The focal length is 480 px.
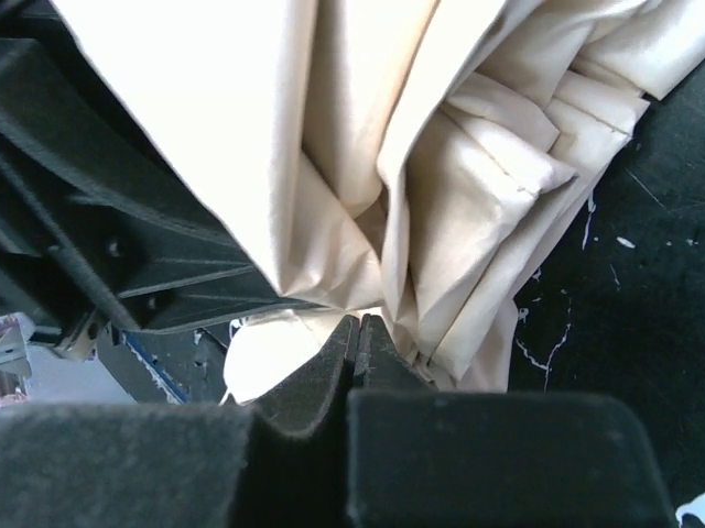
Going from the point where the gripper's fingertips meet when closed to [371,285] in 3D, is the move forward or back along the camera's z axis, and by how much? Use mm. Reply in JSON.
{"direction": "back", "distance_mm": 21}

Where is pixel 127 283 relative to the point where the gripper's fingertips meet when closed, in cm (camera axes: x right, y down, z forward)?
(-7.6, -1.3, 1.2)

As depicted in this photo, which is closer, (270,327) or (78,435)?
(78,435)

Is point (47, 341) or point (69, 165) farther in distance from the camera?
point (47, 341)

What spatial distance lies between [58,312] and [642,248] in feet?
0.570

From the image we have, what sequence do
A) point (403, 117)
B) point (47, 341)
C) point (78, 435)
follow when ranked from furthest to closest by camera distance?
point (47, 341) → point (403, 117) → point (78, 435)

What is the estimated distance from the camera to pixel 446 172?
0.357 ft

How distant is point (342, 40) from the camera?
0.086 m

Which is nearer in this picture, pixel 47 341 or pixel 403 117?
pixel 403 117

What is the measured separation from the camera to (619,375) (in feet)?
0.402

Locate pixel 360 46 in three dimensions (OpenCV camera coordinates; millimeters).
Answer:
(2, -39, 86)

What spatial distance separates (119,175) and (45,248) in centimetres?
3.2

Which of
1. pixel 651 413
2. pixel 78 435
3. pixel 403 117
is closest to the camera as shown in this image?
pixel 78 435

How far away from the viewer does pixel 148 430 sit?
0.033 m

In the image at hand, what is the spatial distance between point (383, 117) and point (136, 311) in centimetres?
12.1

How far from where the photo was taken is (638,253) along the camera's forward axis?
0.113 meters

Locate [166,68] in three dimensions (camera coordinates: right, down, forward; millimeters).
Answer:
(-35, -37, 94)

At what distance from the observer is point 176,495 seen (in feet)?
0.098

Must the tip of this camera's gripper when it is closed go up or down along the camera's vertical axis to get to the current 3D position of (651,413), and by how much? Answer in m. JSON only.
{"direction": "down", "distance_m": 0.020}

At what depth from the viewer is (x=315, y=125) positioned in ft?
0.325

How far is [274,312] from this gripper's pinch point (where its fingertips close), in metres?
0.043

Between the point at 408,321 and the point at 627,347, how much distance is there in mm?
58

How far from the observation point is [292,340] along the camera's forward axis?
17.6cm

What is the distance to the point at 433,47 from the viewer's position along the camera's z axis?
0.275ft

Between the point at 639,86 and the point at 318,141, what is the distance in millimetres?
73

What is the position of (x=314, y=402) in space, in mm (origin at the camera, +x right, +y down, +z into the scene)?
(-6, 23, 79)

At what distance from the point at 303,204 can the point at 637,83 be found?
8.0cm
